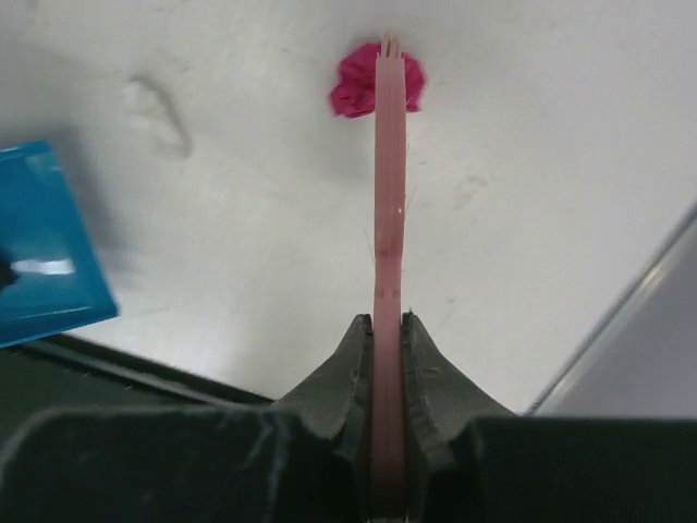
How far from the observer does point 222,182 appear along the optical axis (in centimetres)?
35.0

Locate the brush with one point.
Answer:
(388, 218)

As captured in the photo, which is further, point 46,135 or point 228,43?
point 46,135

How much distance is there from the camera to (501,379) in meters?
0.44

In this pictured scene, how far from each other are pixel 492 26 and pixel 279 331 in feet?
0.94

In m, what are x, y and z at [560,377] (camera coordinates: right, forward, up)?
(0.209, 0.445, -0.115)

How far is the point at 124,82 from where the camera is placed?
31.9cm

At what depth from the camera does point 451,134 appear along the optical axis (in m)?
0.34

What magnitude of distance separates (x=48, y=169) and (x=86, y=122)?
43 millimetres

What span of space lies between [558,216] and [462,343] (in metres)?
0.14

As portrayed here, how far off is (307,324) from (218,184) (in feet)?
0.45

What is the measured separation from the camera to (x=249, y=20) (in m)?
0.30

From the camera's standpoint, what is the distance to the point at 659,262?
0.39 meters

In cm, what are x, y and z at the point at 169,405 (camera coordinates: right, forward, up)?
(-16.3, 44.6, -13.3)

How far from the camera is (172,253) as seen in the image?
373mm

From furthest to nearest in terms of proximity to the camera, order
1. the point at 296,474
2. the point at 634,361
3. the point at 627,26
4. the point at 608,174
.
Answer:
the point at 634,361 > the point at 608,174 > the point at 627,26 > the point at 296,474

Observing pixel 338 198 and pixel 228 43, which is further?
pixel 338 198

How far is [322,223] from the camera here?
366mm
